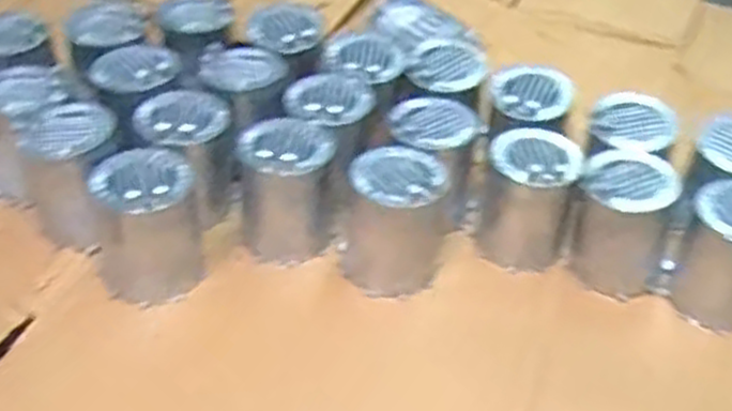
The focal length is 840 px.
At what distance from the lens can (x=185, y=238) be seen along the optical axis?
2.451 ft

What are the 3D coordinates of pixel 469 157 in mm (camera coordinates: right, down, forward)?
(107, -49, 857)

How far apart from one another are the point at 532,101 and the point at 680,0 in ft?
1.31

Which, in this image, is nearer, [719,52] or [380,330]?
[380,330]

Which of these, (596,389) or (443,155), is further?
(443,155)

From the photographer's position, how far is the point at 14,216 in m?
0.86

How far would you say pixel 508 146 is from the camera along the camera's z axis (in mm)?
786

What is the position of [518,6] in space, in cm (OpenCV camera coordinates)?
(20.9, -27.2, 113.0)

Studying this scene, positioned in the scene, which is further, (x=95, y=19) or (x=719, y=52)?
(x=719, y=52)

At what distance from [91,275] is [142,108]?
0.17 meters

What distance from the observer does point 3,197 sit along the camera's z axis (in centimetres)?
87.5

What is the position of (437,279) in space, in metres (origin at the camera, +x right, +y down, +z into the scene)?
(0.068, 0.071, 0.799)

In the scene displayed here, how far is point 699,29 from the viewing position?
108.3cm

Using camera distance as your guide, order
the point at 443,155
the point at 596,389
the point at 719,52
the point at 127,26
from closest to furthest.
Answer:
the point at 596,389
the point at 443,155
the point at 127,26
the point at 719,52

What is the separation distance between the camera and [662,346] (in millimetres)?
761

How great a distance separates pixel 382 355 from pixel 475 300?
0.374 ft

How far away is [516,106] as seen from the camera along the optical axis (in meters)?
0.83

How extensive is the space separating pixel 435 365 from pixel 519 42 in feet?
1.64

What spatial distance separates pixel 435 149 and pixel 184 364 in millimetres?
291

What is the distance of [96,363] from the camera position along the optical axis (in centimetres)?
71.5

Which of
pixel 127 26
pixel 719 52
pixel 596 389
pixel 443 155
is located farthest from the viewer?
pixel 719 52

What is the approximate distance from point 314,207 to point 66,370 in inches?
10.16

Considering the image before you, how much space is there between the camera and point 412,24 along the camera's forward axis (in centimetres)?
100.7
